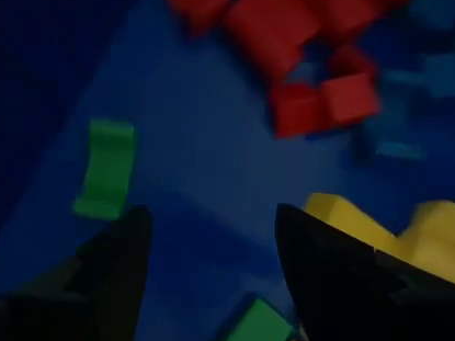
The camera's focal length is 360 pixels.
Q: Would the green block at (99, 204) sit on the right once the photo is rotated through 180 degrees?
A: Yes
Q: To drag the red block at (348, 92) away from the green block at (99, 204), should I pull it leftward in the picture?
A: No
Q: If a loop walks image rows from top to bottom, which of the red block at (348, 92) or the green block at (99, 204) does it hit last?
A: The green block
